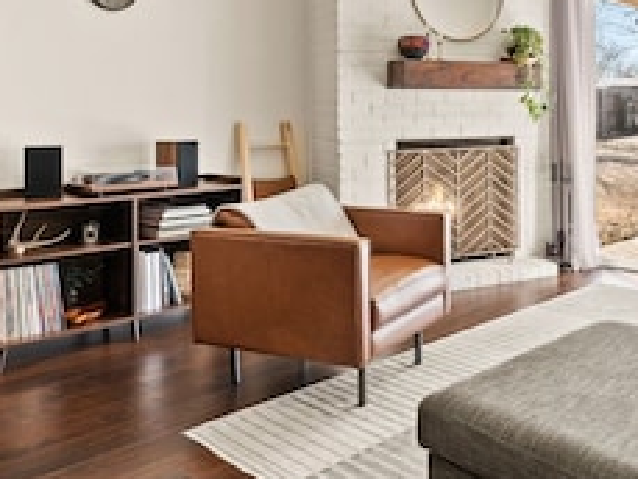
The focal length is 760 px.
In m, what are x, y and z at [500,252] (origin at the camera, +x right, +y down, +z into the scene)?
(1.25, 0.08, 5.06)

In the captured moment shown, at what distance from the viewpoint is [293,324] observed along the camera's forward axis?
10.1ft

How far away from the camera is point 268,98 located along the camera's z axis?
478 centimetres

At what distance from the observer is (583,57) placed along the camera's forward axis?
16.3 ft

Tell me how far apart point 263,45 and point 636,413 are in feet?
11.5

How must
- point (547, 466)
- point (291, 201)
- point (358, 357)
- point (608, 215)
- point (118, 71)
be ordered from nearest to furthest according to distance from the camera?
1. point (547, 466)
2. point (358, 357)
3. point (291, 201)
4. point (118, 71)
5. point (608, 215)

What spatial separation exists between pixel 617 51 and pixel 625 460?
4.04 meters

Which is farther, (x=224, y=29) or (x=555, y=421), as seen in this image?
(x=224, y=29)

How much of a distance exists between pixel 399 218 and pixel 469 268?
53.4 inches

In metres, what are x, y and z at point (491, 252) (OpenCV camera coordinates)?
(1.18, 0.08, 5.04)

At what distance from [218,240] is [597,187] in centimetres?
307

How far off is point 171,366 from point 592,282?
2.62m

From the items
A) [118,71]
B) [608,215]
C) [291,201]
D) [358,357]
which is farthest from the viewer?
[608,215]

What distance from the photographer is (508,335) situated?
3.79 metres

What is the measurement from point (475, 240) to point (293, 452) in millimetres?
2619

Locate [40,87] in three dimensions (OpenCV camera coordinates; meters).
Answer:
(-1.34, -0.79, 4.08)

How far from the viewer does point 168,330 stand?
13.8 ft

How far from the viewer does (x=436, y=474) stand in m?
1.99

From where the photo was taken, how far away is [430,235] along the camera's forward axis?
351 cm

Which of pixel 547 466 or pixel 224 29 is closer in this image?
pixel 547 466

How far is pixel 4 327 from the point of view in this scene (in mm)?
3766

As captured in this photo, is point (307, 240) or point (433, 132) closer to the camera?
point (307, 240)

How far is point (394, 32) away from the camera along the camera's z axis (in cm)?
458
